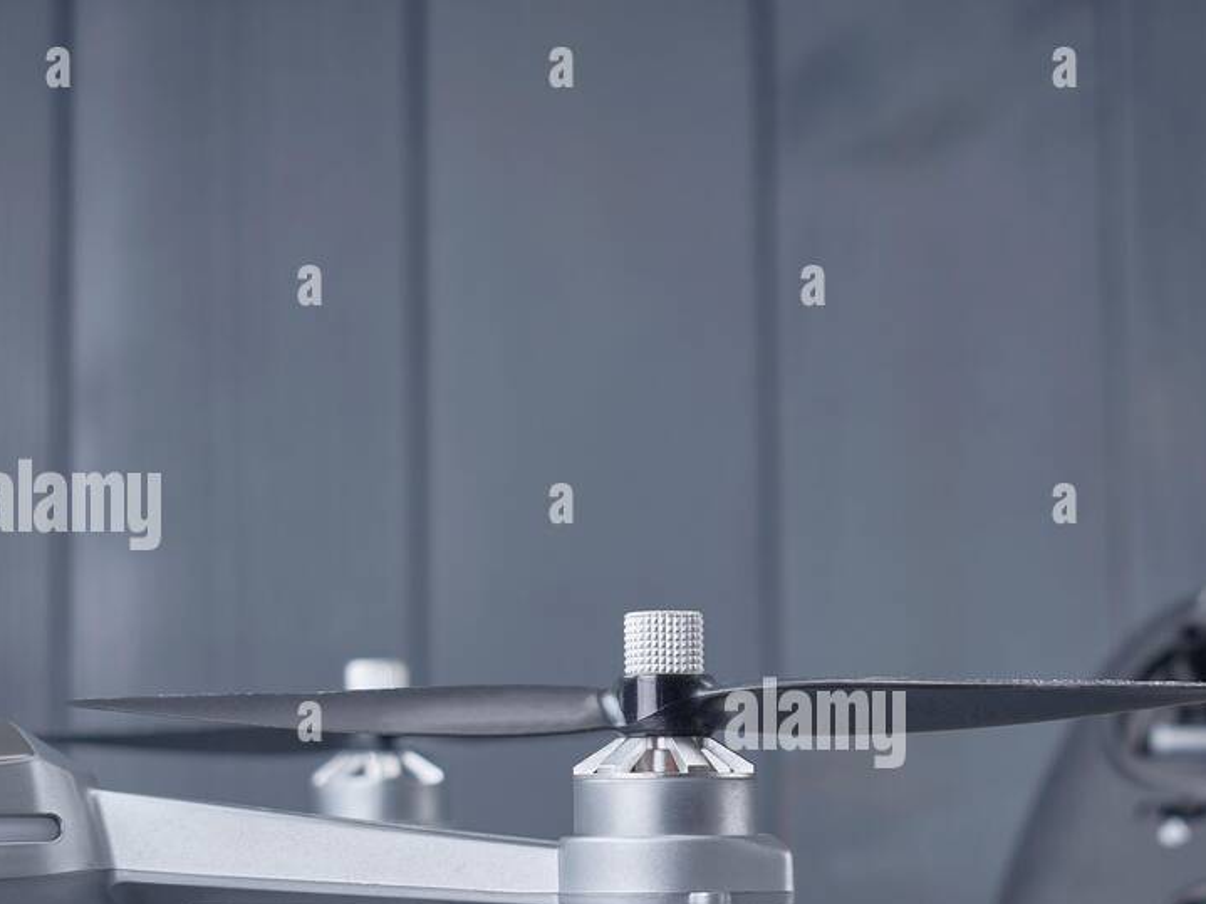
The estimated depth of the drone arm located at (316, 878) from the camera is 47.5 cm.
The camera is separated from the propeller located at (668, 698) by 44.7 cm.
